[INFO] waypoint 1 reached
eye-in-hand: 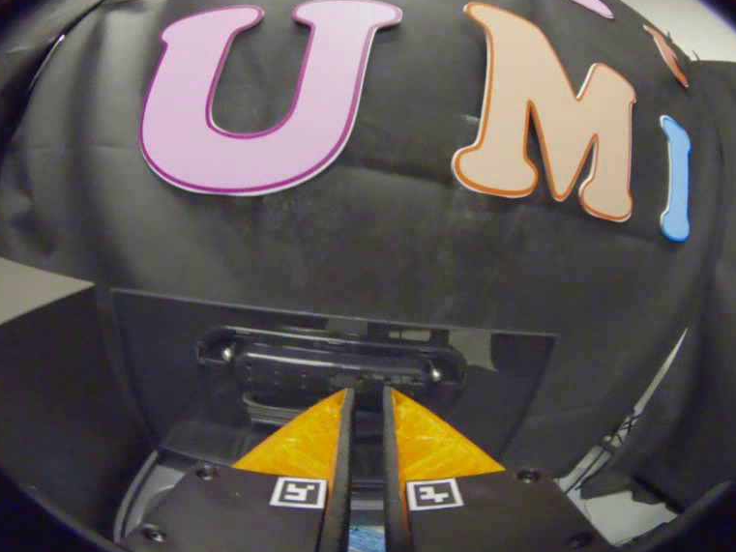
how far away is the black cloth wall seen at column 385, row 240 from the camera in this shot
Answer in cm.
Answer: 33.3 centimetres
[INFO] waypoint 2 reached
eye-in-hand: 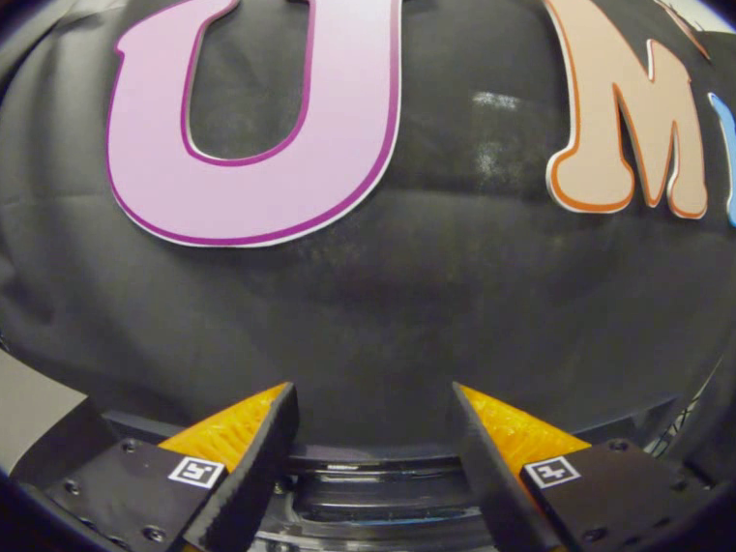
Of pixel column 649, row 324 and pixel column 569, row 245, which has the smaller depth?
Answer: pixel column 569, row 245
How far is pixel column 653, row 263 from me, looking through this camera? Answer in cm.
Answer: 23.9 centimetres
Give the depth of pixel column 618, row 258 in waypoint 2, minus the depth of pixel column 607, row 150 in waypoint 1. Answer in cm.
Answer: -7.5 centimetres
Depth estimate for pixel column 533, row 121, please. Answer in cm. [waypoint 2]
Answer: 18.6 centimetres
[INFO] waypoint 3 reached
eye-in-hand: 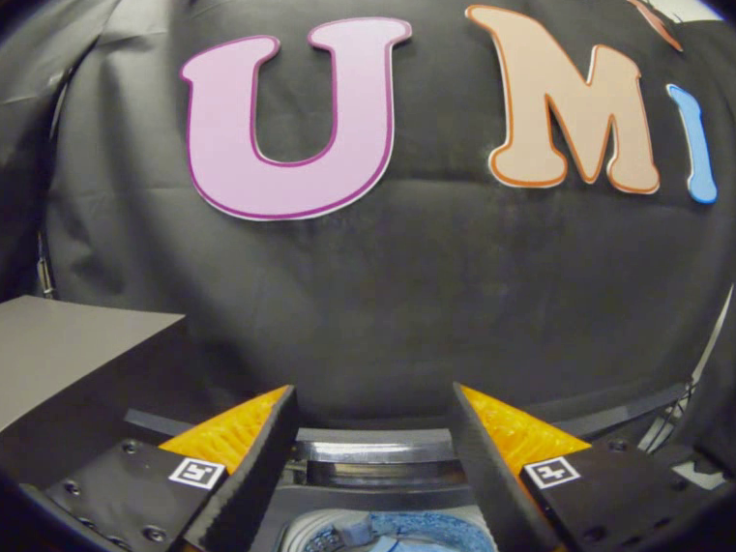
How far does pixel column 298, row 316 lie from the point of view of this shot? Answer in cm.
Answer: 39.3 centimetres
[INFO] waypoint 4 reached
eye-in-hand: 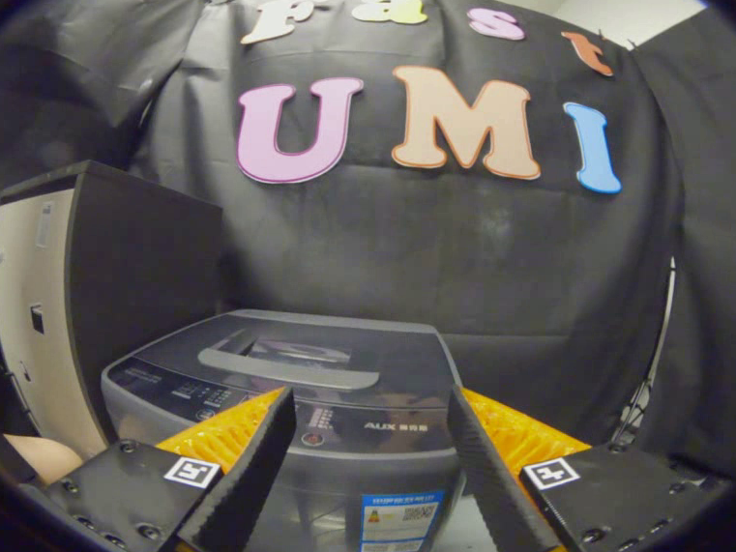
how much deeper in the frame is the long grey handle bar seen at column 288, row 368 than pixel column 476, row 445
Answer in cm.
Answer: 21.6 centimetres
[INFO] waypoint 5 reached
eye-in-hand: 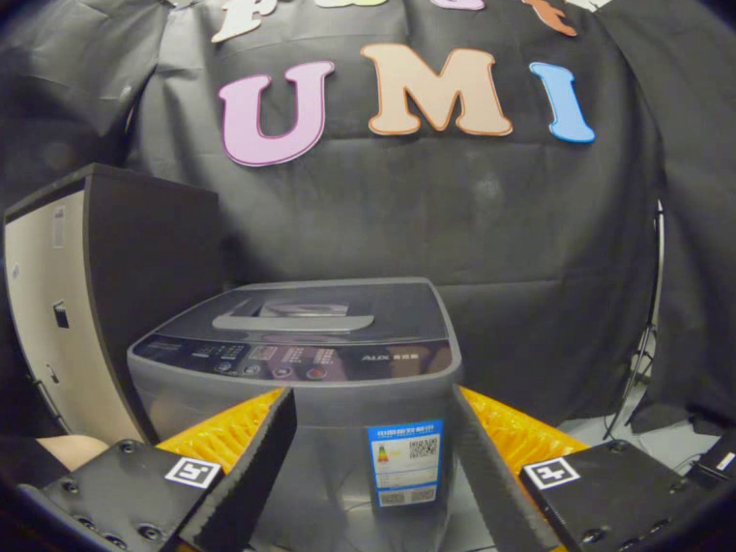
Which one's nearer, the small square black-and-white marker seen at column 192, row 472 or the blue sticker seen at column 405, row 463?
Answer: the small square black-and-white marker
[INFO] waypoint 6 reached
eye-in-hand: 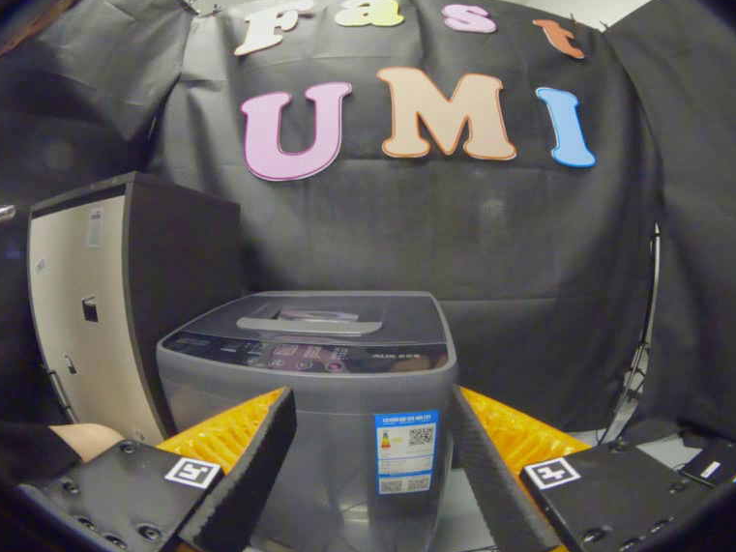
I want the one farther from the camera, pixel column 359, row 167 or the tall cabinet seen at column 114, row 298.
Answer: pixel column 359, row 167
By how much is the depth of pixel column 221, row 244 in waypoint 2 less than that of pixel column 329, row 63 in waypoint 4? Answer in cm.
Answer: 38.0 centimetres
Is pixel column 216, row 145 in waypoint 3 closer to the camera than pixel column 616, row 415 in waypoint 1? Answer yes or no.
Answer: yes
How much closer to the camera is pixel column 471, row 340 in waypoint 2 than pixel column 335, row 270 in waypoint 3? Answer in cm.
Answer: 11.7 centimetres
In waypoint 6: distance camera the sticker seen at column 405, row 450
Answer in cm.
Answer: 27.8 centimetres
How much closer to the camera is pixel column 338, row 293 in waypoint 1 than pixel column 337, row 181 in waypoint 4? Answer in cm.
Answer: 27.4 centimetres
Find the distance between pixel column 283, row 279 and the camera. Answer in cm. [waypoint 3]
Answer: 38.1 centimetres
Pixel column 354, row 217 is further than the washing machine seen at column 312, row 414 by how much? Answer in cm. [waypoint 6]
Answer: 44.0 centimetres
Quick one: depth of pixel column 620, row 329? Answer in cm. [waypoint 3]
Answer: 39.3 centimetres
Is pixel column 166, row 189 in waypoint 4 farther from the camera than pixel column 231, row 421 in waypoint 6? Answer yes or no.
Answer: yes
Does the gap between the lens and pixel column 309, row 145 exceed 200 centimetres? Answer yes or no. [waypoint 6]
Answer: no
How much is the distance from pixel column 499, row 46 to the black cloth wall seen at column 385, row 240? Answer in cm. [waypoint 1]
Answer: 30.1 centimetres
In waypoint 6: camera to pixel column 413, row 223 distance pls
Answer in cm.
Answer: 70.5 centimetres
